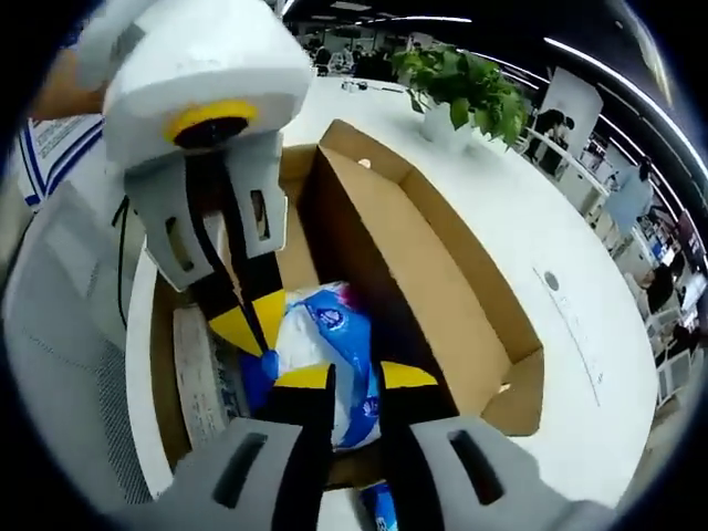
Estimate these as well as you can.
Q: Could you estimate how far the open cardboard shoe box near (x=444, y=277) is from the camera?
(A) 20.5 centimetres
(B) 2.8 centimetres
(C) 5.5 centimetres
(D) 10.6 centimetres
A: A
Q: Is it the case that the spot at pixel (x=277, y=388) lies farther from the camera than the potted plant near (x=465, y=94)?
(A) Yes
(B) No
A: B
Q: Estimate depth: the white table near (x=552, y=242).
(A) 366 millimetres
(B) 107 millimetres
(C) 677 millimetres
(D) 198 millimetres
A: A
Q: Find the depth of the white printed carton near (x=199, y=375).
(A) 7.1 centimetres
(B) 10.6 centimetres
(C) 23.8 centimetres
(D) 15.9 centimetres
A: B
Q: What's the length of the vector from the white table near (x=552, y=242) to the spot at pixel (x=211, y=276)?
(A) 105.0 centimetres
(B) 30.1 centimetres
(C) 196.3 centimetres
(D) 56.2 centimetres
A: D
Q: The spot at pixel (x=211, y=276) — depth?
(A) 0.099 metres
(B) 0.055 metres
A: A
